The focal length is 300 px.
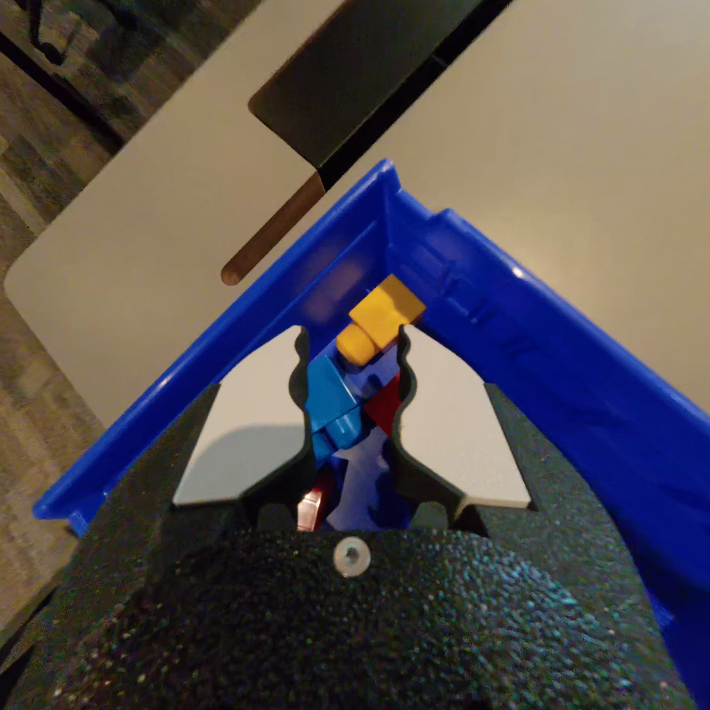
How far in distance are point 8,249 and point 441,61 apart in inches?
75.94

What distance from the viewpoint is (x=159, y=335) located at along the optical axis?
24.5 cm

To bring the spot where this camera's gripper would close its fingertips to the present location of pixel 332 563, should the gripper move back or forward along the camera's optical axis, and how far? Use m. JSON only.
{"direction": "back", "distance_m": 0.095}

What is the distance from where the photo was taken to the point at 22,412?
1.198 m

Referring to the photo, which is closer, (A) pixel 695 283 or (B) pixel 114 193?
(A) pixel 695 283

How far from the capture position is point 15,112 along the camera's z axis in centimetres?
138.7

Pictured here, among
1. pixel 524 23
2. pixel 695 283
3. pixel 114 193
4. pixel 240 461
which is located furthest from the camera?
pixel 114 193

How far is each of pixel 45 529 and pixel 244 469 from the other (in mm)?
1682

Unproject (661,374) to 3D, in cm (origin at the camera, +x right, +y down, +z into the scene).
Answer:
(19.4, 1.2, 18.9)

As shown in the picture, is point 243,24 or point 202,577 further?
point 243,24

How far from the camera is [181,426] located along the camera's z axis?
0.256 ft

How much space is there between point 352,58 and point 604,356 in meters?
0.299

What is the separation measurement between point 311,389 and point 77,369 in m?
0.219

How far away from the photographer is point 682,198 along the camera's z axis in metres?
0.199

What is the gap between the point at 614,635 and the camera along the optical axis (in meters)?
0.045

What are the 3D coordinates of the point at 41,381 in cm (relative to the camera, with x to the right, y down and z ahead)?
(-126.1, 10.8, 120.0)

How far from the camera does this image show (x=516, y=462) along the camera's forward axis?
0.071 m

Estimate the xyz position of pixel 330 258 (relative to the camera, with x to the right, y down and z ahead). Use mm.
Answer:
(-12, -46, 142)

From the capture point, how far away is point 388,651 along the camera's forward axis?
40mm

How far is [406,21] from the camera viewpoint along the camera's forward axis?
24.4 cm

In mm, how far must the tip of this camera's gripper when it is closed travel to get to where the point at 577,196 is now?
197

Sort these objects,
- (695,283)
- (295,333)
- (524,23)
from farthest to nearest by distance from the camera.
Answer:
(524,23) → (695,283) → (295,333)

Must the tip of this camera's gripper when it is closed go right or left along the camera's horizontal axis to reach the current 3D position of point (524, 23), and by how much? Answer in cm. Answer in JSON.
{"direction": "right", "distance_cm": 13.0}

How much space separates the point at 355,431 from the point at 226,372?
0.083m

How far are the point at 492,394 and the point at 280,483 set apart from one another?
0.217 ft

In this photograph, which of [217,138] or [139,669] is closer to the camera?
[139,669]

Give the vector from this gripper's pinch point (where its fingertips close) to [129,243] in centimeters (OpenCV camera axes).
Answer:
(-19.6, -8.8, 11.5)
